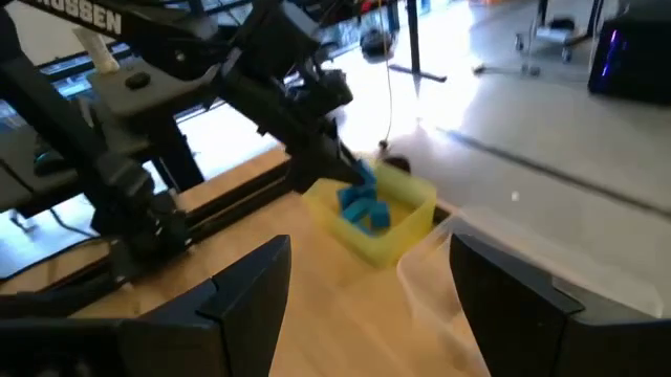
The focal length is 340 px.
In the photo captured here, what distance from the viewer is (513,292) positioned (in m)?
0.073

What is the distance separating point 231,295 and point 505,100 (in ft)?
9.635

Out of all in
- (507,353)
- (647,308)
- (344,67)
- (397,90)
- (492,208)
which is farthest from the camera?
(344,67)

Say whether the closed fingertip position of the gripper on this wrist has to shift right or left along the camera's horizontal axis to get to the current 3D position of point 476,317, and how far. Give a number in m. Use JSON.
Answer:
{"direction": "right", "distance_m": 0.025}

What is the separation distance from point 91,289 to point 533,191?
1.856m

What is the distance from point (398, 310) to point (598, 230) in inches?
58.62

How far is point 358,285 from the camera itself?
45.2cm

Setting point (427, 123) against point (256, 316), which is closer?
point (256, 316)

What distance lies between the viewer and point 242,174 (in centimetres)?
73.5

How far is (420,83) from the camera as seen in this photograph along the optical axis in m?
3.180

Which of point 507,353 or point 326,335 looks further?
point 326,335

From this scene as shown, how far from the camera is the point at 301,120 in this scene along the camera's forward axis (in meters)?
0.413

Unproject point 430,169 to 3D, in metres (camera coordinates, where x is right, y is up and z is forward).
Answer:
(0.546, 0.123, 2.095)

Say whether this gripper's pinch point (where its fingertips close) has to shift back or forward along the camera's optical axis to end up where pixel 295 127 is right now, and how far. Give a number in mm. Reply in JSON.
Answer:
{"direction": "forward", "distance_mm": 299}

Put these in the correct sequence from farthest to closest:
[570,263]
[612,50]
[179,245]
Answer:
[612,50], [179,245], [570,263]

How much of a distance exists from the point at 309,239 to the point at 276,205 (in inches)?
4.79

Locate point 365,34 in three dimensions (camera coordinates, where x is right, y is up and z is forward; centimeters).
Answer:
(28.4, 186.4, 406.8)

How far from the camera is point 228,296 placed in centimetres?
6.6

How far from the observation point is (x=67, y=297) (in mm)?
494

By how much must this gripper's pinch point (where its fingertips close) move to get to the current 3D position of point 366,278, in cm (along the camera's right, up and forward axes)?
(2.3, -10.2, 35.0)

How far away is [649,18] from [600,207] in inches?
55.46

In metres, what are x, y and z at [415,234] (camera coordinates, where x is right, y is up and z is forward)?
(0.105, -0.064, 0.484)

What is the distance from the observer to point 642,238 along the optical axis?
139.6cm

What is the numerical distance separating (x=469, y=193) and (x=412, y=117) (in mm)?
1024

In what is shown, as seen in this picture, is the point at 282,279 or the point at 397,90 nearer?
the point at 282,279

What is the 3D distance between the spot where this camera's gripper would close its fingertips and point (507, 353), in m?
0.047

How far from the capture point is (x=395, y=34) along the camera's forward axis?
13.564ft
